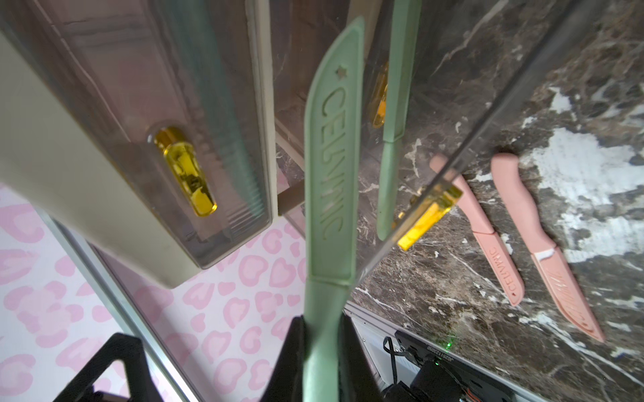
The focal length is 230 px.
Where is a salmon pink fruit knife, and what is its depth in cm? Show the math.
Position in the image: (548, 258)
Edges: (497, 154), (584, 331)
Size in the image = sqrt((584 - 497)^2 + (331 - 154)^2) = 197 px
True size ≈ 16.5 cm
Distance from the camera = focal length * true size / size in the image = 230 * 16.5 / 197 = 19.3 cm
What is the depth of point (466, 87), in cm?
18.4
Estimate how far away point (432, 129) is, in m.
0.221
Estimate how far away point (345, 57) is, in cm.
6.7
